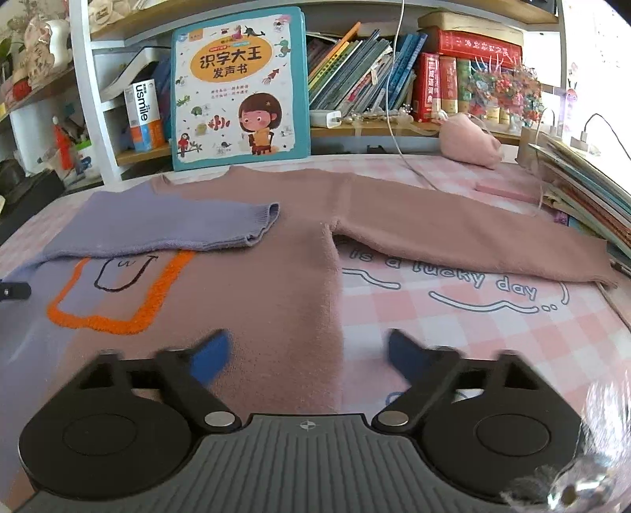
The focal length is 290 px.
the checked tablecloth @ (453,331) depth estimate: 6 in.
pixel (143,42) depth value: 20 in.
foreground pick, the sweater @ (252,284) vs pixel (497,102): The sweater @ (252,284).
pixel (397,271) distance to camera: 8 in.
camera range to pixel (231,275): 8 in.
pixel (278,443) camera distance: 2 in.
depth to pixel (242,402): 5 in.
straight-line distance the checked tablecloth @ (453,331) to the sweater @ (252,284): 5 in.
